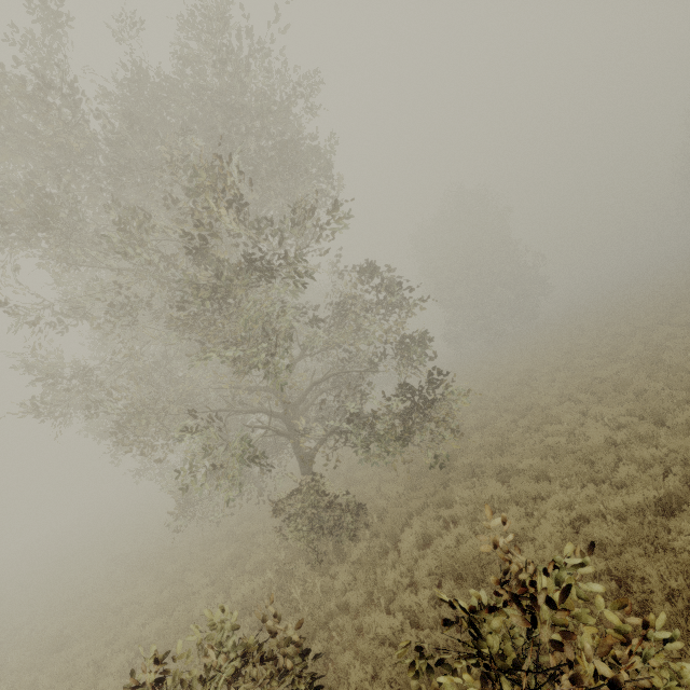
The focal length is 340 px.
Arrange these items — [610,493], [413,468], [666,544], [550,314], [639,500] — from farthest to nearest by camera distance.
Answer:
[550,314] → [413,468] → [610,493] → [639,500] → [666,544]

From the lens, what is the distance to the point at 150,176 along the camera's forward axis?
10242mm

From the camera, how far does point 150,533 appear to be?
73.7 ft

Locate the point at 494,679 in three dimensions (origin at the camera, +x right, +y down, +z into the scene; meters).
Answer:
(1.09, 2.45, 2.53)

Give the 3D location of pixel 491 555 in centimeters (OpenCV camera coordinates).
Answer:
(310, 448, 733)

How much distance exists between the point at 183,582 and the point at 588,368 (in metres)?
19.0

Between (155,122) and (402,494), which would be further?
(402,494)

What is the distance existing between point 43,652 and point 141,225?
50.3 ft

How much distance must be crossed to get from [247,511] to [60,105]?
17.7 meters

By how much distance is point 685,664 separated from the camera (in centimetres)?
250

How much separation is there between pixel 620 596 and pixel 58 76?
13993mm

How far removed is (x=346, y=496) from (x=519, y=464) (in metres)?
5.14

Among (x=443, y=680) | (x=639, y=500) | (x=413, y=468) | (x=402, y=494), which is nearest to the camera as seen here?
(x=443, y=680)

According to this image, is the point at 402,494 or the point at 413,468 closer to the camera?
the point at 402,494

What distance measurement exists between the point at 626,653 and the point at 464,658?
48.8 inches

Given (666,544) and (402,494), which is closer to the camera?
(666,544)

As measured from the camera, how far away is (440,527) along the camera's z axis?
367 inches

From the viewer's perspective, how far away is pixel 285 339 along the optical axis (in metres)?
8.02

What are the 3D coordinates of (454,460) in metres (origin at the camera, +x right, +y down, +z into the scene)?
(3.83, 4.06, 12.09)

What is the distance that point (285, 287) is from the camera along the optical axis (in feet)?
24.8

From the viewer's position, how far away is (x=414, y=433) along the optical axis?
11.3m

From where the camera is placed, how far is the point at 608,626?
324 cm

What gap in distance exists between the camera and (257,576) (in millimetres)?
10945
